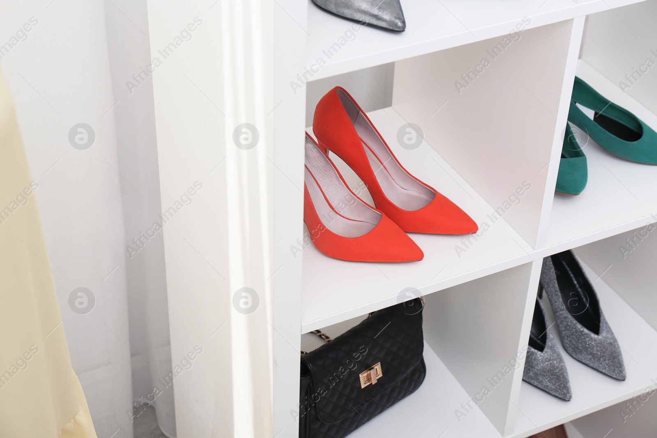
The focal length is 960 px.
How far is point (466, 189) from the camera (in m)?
1.119
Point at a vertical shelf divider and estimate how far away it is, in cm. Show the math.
Position in the image: (560, 129)
Edges: (540, 247), (581, 16)
Size in the image = √((581 - 540)² + (247 - 16)²) = 235 px
Physical size ≈ 23.8 cm
Distance = focal length · physical size / size in the image = 960 · 23.8 / 235 = 97.2 cm
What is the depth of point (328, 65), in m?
0.841
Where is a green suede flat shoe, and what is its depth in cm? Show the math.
Position in the image: (571, 166)
Edges: (567, 122), (571, 194)
Size in the image = √((571 - 567)² + (194 - 122)²) = 72 px
Physical size ≈ 8.4 cm
Distance = focal length · physical size / size in the image = 960 · 8.4 / 72 = 112.0 cm
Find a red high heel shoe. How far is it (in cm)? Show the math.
Position in the image: (384, 169)
Edges: (318, 104), (468, 234)
Size in the image = √((468 - 318)² + (234 - 104)²) = 198 px
Physical size ≈ 23.0 cm
Distance = focal length · physical size / size in the image = 960 · 23.0 / 198 = 111.5 cm
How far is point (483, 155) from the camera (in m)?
1.083
